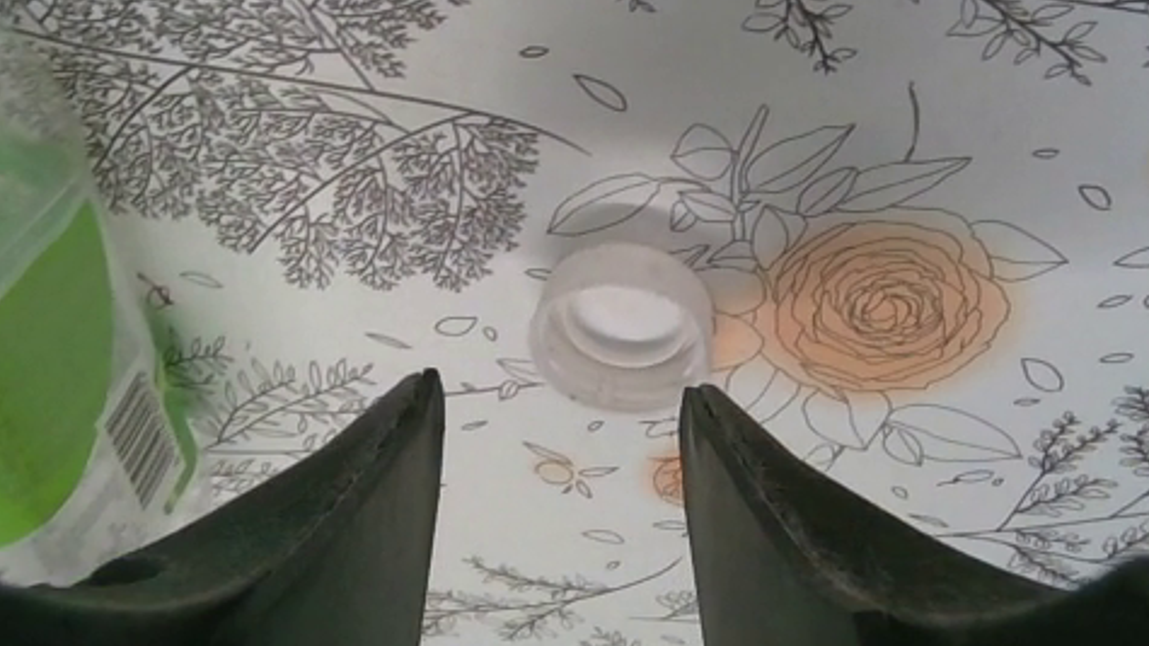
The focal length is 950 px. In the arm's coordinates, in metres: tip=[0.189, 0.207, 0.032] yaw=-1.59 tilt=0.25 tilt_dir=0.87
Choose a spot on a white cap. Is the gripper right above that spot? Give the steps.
White cap: pixel (620, 325)
Going straight down, the gripper lands at: (586, 304)
Error right in the image ≈ 0.006 m
Error up in the image ≈ -0.005 m
Image right, in the arm's axes = (cos(yaw), sin(yaw)) = (cos(-1.59), sin(-1.59)) = (-0.019, -1.000)
Image up, in the arm's axes = (-sin(yaw), cos(yaw)) = (1.000, -0.019)
Move = error right · image right + error up · image up = 0.006 · (-0.019, -1.000) + (-0.005) · (1.000, -0.019) = (-0.005, -0.006) m
Goal = tip + move = (0.189, 0.207) + (-0.005, -0.006) = (0.184, 0.201) m
Length of the move = √((-0.005)² + (-0.006)²) = 0.008 m
Lined up (within 0.02 m)? 0.008 < 0.02, so yes
